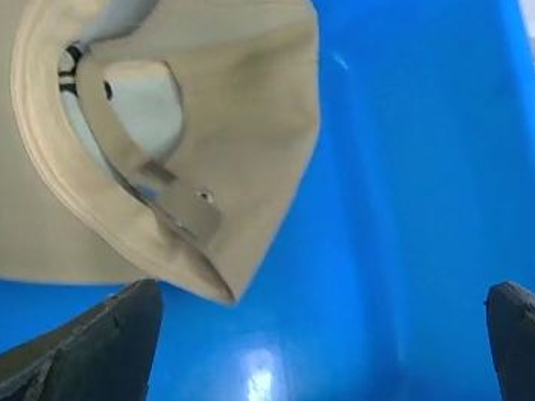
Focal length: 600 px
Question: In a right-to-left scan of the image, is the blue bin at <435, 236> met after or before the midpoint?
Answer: Before.

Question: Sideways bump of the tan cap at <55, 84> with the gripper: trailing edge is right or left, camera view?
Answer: Right.

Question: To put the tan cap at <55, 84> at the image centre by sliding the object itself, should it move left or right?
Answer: Right.

